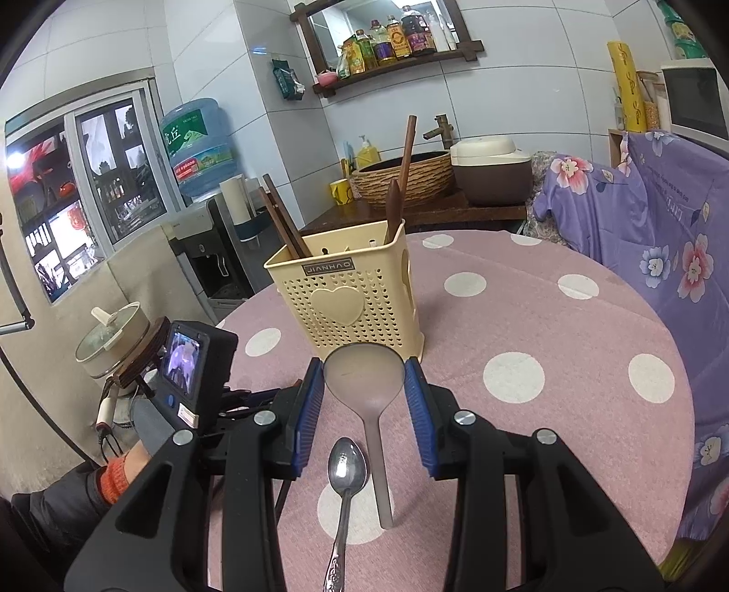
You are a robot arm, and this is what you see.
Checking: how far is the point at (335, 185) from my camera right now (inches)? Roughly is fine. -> Approximately 46 inches.
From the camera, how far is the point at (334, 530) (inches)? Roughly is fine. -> Approximately 7 inches.
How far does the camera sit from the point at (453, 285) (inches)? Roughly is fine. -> Approximately 17 inches.
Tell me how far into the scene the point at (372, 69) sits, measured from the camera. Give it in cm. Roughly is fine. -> Approximately 88 centimeters.
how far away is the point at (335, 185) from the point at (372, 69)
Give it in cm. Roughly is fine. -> Approximately 55 centimeters.
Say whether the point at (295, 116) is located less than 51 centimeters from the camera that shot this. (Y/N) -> N.
